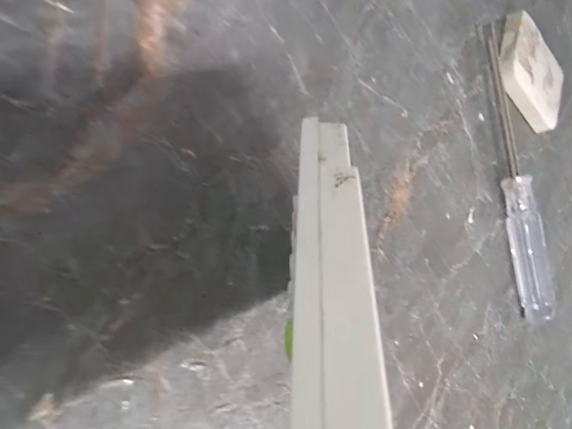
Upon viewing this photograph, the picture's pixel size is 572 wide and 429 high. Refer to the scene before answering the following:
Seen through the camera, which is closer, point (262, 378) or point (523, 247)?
point (262, 378)

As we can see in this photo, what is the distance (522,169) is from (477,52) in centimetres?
6.7

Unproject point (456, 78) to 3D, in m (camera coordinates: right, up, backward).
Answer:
(0.081, 0.058, -0.276)

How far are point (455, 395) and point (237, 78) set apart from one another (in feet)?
0.53

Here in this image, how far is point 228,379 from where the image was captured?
177mm

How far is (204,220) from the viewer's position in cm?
17.7

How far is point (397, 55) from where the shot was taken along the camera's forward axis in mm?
247

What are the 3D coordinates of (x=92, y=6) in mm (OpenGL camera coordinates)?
(-47, 48, -161)

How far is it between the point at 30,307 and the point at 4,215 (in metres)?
0.02

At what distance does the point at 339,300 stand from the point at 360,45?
151 mm

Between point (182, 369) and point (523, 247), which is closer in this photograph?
point (182, 369)

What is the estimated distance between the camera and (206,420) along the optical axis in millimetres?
170

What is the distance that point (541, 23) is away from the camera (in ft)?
1.13

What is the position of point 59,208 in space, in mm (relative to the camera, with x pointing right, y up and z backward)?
(-53, 1, -149)

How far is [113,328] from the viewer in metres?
0.15

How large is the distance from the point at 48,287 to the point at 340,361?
0.09 m

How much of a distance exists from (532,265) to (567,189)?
6.9 cm

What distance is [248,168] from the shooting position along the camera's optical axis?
0.623 feet

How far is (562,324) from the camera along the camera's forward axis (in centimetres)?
33.9

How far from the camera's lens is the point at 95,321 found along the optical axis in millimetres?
152
